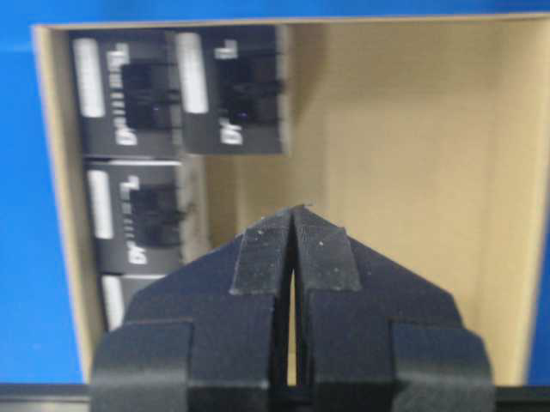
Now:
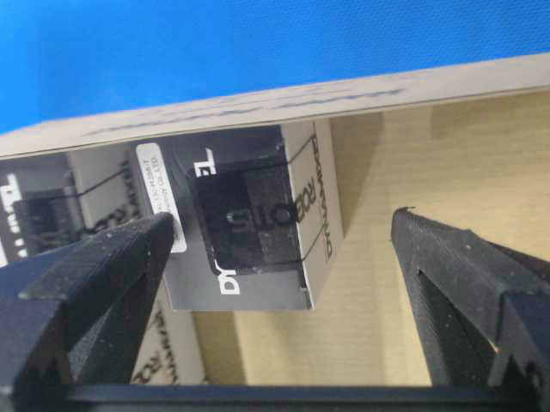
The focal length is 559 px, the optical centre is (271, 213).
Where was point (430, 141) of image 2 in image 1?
[428, 69]
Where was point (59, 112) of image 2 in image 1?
[174, 15]
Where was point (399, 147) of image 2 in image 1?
[409, 70]
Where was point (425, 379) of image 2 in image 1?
[397, 234]
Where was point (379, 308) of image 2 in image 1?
[376, 181]
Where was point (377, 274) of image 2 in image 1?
[380, 156]
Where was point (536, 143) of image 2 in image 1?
[490, 78]
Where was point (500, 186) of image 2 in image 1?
[465, 103]
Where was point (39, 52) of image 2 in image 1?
out of view
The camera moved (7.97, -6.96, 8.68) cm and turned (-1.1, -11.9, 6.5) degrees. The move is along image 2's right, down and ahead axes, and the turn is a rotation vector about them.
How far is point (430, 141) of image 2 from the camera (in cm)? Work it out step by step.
In image 1: (428, 69)
Lens distortion: small
Corrected for the turn = (428, 69) rotated by (1.1, 11.9, -6.5) degrees = (544, 20)
Parallax in y = 20 - 141 = -121 px
Pixels from centre = 20 - 213 = -193 px
Depth = (focal length × move down - pixels from centre × move ahead) / parallax = (559 × (-6.96) - (-193) × 8.68) / (-121) = (-3890.64 - (-1675.24)) / (-121) = -2215.4 / (-121) = 18.3 cm
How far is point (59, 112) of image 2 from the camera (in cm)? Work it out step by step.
In image 1: (174, 15)
Lens distortion: small
Corrected for the turn = (174, 15) rotated by (1.1, 11.9, -6.5) degrees = (268, 12)
Parallax in x = 268 - 59 = 209 px
Pixels from centre = 268 - 271 = -3 px
Depth = (focal length × move right - pixels from centre × move ahead) / parallax = (559 × 7.97 - (-3) × 8.68) / 209 = (4455.23 - (-26.04)) / 209 = 4481.27 / 209 = 21.4 cm
